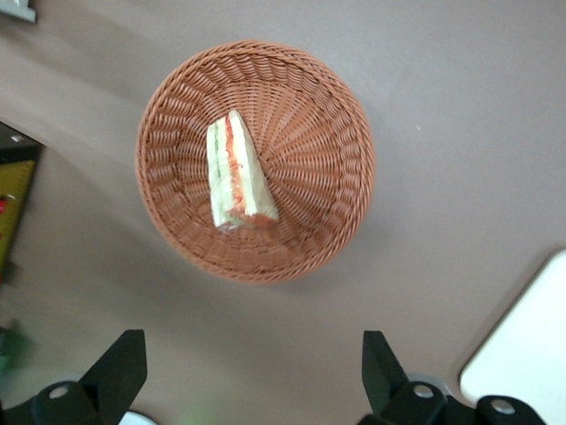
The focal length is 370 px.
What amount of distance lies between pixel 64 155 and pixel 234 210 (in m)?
0.31

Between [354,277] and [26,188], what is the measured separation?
0.49 metres

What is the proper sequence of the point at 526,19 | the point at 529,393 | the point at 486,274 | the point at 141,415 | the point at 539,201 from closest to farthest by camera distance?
the point at 526,19, the point at 539,201, the point at 486,274, the point at 529,393, the point at 141,415

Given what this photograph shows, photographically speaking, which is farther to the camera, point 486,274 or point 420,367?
point 420,367

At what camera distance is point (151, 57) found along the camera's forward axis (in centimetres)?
47.9

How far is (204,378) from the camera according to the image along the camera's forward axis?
60.0 cm

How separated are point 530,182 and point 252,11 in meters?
0.41

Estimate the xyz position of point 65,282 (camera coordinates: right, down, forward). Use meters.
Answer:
(-0.344, 0.111, 0.581)

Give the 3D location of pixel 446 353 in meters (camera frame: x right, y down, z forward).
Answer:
(0.243, 0.209, 0.543)

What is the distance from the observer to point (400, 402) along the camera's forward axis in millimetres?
98

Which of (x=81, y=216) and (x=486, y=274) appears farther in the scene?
(x=81, y=216)

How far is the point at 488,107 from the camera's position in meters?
0.45

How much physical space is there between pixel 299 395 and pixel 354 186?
1.180 feet

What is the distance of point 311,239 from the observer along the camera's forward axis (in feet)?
1.61

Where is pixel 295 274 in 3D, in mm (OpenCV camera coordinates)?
(16, 80, 475)

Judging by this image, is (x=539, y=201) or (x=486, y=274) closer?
(x=539, y=201)

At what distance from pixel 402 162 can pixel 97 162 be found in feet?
1.38

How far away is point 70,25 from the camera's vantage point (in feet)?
1.57

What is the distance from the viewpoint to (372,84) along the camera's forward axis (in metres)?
0.46

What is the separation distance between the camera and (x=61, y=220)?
55.3cm

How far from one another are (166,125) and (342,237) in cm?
26.2

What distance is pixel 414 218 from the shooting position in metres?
0.50

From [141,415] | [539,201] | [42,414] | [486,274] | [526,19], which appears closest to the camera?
[42,414]
